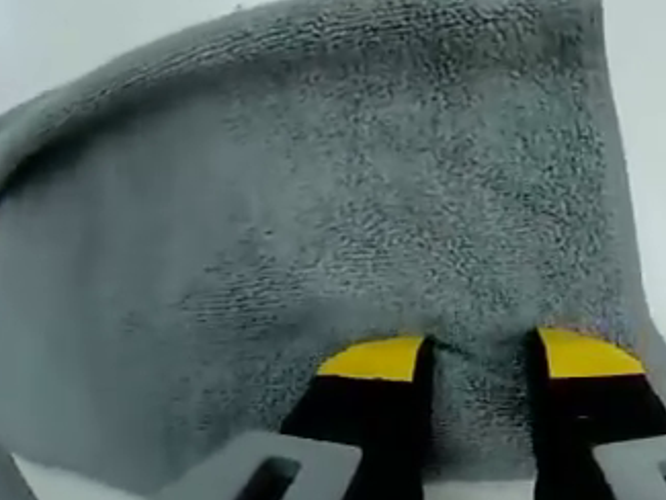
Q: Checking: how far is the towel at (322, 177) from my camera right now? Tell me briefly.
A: From where the picture was taken, the towel at (322, 177) is about 14 cm away.
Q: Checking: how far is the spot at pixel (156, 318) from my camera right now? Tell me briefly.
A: From where the picture was taken, the spot at pixel (156, 318) is about 15 cm away.
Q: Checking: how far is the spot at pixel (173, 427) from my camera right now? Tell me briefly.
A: From where the picture was taken, the spot at pixel (173, 427) is about 14 cm away.
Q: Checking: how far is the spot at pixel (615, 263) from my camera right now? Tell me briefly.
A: From where the picture was taken, the spot at pixel (615, 263) is about 11 cm away.
